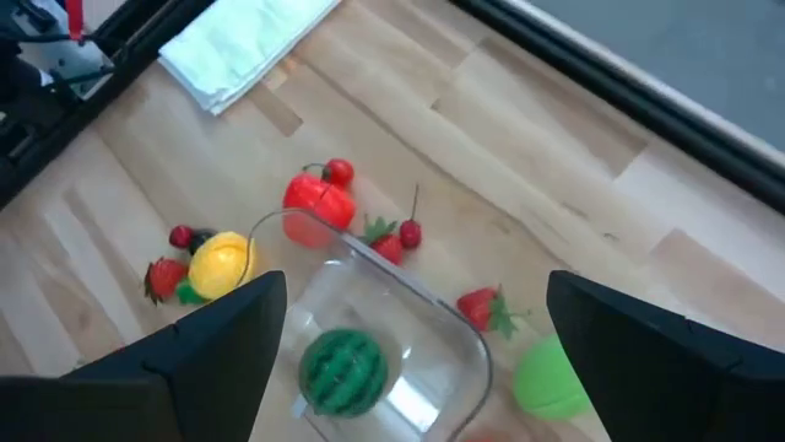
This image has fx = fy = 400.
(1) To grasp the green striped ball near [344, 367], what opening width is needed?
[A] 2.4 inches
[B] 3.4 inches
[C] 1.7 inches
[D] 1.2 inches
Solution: A
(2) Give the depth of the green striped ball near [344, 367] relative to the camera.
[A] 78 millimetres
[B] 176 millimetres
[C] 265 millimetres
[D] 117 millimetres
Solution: C
